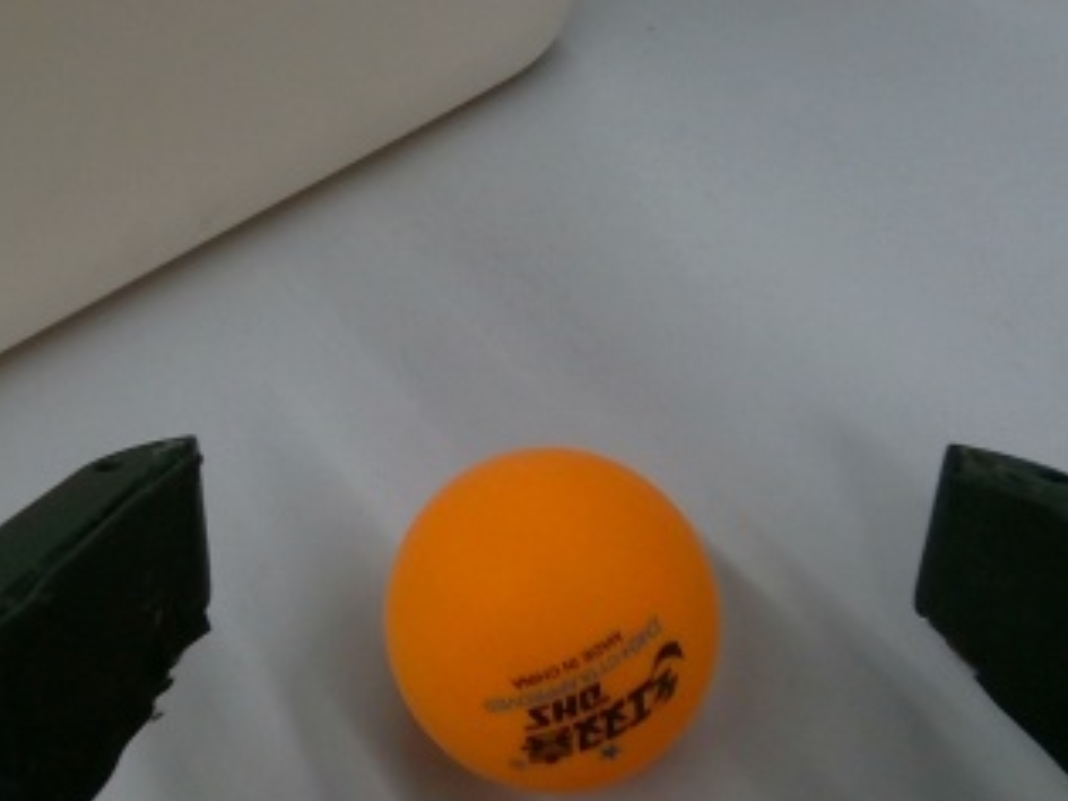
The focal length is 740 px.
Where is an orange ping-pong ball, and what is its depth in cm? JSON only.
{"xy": [550, 616], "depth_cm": 7.4}
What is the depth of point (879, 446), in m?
0.124
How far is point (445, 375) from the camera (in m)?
0.137
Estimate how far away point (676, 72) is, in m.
0.184
